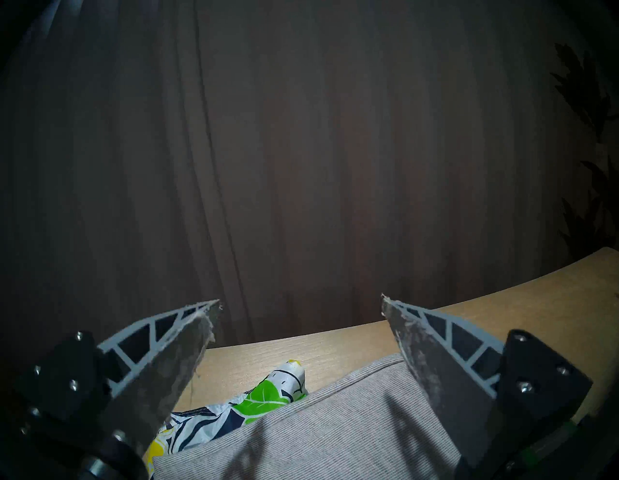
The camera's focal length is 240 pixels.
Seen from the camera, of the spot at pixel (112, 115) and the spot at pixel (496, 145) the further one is the spot at pixel (496, 145).
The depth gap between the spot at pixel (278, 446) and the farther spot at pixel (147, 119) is 59.3 centimeters.
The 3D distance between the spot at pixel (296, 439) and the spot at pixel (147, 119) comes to 96.2 centimeters.
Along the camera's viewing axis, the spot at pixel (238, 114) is 76.4 centimeters out.
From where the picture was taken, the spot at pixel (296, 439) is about 13.5 centimeters away.
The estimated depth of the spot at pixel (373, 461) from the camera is 11.2 centimeters.
